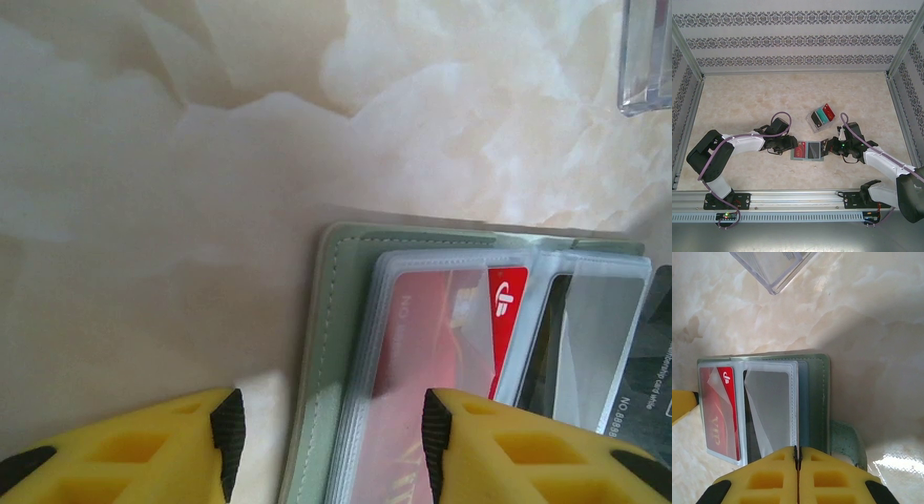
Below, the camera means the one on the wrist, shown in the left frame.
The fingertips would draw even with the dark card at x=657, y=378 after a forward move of 64 millimetres.
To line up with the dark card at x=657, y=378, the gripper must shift right.
